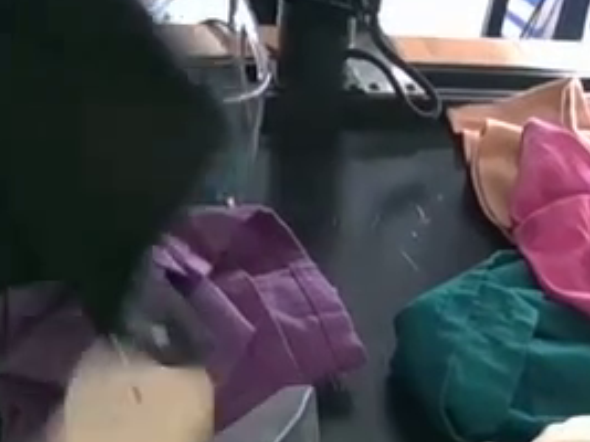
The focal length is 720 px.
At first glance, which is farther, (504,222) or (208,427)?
(504,222)

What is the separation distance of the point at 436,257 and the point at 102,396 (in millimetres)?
215

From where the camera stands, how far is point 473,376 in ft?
0.99

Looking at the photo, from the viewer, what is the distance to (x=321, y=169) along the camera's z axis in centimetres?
50.1

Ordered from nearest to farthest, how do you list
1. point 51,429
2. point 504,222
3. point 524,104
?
1. point 51,429
2. point 504,222
3. point 524,104

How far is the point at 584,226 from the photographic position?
38.3cm

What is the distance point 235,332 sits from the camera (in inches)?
12.47

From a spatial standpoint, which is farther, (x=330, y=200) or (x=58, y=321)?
(x=330, y=200)

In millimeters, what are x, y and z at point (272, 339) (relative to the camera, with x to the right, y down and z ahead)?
(-9, 53, 321)

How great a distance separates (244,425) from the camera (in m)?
0.09

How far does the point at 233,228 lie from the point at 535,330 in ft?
0.51

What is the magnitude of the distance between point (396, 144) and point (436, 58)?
0.551 ft

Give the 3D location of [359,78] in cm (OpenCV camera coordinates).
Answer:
(5.3, -11.3, 58.2)

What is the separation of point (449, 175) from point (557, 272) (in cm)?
15.8

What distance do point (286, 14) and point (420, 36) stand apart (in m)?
0.21

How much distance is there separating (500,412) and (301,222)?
194 millimetres

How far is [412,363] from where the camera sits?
32.0 cm

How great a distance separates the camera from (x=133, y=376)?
299mm

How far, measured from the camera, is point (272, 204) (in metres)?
0.46

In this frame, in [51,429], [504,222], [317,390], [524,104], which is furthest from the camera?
[524,104]

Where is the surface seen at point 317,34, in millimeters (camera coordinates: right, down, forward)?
(19, -135, 539)

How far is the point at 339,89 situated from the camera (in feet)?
1.85

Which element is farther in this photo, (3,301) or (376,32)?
(376,32)
